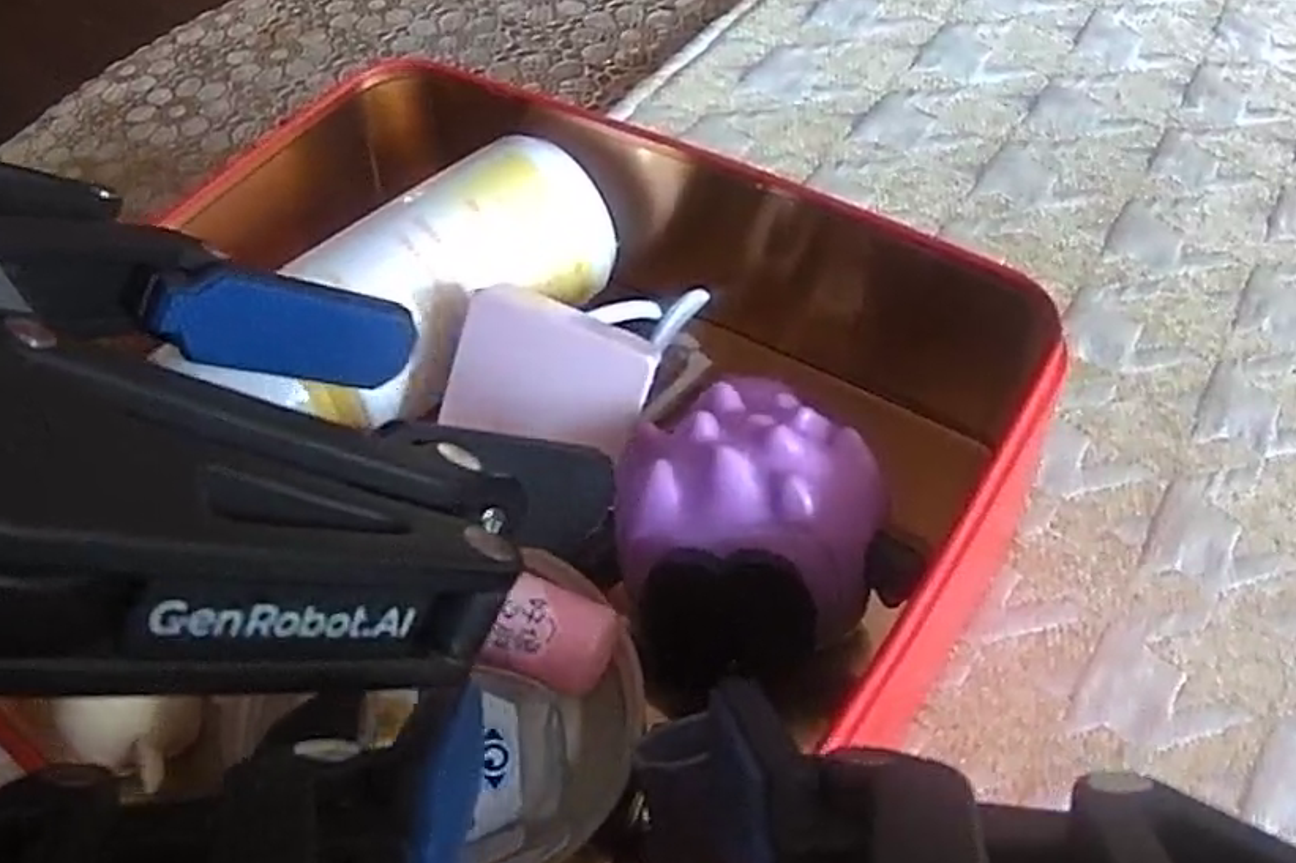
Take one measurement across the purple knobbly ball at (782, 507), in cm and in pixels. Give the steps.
Real span ≈ 4.8 cm
Edge pixels: (620, 466), (876, 532)
Span in pixels = √((876 − 620)² + (532 − 466)²) = 264 px
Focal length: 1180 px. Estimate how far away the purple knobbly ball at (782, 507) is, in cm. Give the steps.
Depth = focal length × real span ÷ span in pixels = 1180 × 4.8 ÷ 264 = 21.5 cm
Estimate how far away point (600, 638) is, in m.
0.200
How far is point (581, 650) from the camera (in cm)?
19.8
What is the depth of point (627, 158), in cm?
26.3
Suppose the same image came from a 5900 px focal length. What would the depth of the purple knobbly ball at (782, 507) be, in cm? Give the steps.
Depth = focal length × real span ÷ span in pixels = 5900 × 4.8 ÷ 264 = 107.3 cm
